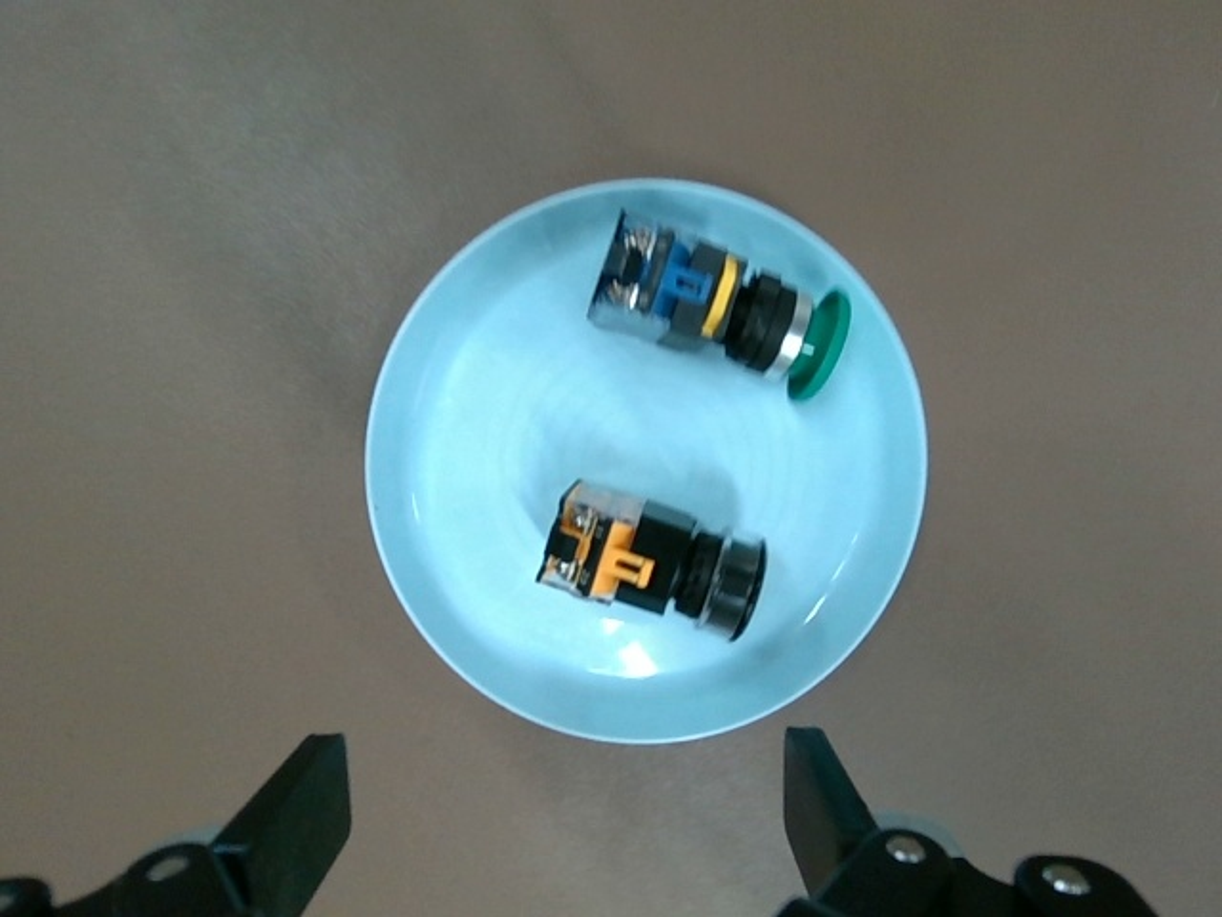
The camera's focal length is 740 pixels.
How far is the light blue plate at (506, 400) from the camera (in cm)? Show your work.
True size ≈ 18.5 cm
Edge pixels: (646, 180), (646, 742)
Size in the image = 742 − 180 = 562 px
Depth = focal length × true size / size in the image = 740 × 18.5 / 562 = 24.4 cm
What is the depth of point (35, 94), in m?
0.236
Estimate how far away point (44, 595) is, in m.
0.251
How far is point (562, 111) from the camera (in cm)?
24.7
